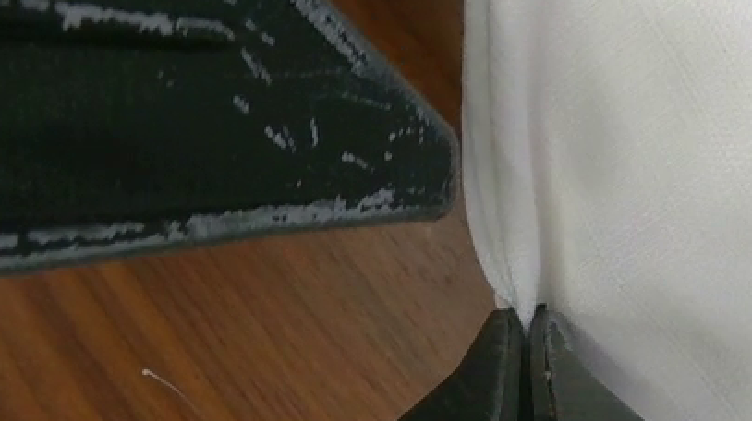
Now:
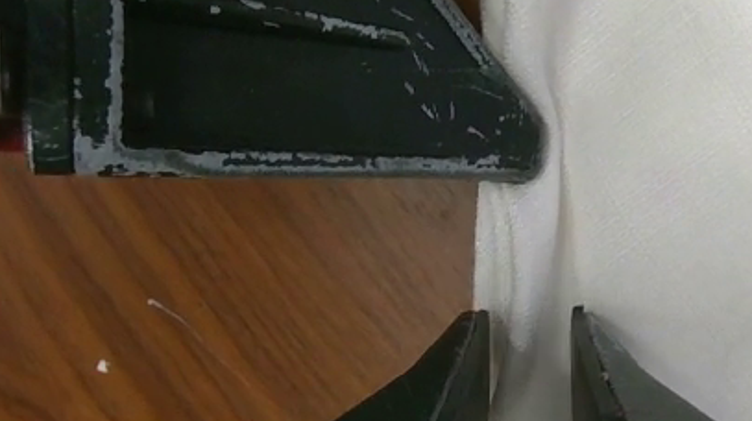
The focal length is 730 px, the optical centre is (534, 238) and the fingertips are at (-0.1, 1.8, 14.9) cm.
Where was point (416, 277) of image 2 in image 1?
[421, 346]
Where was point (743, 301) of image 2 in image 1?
[735, 345]
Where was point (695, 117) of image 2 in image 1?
[679, 154]
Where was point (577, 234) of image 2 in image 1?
[562, 277]
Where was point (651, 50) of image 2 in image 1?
[634, 85]
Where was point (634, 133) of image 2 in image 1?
[617, 171]
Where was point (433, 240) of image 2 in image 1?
[438, 307]
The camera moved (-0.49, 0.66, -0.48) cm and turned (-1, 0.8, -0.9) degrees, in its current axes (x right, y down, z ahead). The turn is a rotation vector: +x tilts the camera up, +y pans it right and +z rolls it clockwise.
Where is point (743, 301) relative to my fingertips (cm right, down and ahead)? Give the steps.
Match in image 1: (735, 345)
Lens distortion: small
Corrected for the turn = (735, 345) rotated by (1, -0.8, 0.9) degrees = (722, 335)
Parallax in y = 335 - 301 = 34 px
Pixels from centre = 335 - 238 = 97 px
Depth = (focal length · move down - pixels from centre · move ahead) / parallax = (730 · 0.66 - 97 · (-0.48)) / 34 = (481.8 - (-46.56)) / 34 = 528.36 / 34 = 15.5 cm
Right of the camera = (x - centre x) · depth / focal length = (743 - 534) · 15.5 / 730 = 4.4 cm
Down from the camera = (y - centre y) · depth / focal length = (301 - 238) · 15.5 / 730 = 1.3 cm
From the fingertips = (right, down, depth) - fingertips = (4.4, 1.3, 15.5) - (-0.1, 1.8, 14.9) = (4.5, -0.5, 0.6) cm
Between the fingers? maybe
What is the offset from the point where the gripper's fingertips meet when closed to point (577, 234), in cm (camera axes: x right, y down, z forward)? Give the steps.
Match in image 1: (562, 277)
Lens distortion: small
Corrected for the turn = (562, 277) rotated by (1, -0.8, 0.9) degrees = (551, 265)
Parallax in y = 265 - 234 = 31 px
Pixels from centre = 265 - 238 = 27 px
Depth = (focal length · move down - pixels from centre · move ahead) / parallax = (730 · 0.66 - 27 · (-0.48)) / 31 = (481.8 - (-12.96)) / 31 = 494.76 / 31 = 16.0 cm
Right of the camera = (x - centre x) · depth / focal length = (577 - 534) · 16.0 / 730 = 0.9 cm
Down from the camera = (y - centre y) · depth / focal length = (234 - 238) · 16.0 / 730 = -0.1 cm
From the fingertips = (right, down, depth) - fingertips = (0.9, -0.1, 16.0) - (-0.1, 1.8, 14.9) = (1.0, -1.9, 1.1) cm
Between the fingers? no
